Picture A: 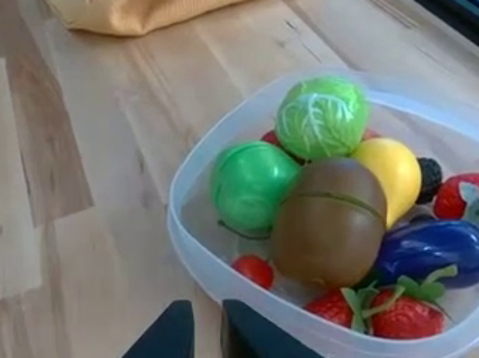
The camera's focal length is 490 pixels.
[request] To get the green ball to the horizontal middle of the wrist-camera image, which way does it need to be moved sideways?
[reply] Left
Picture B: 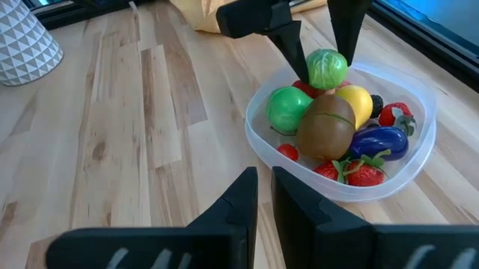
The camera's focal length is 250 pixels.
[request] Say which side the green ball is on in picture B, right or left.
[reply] Right
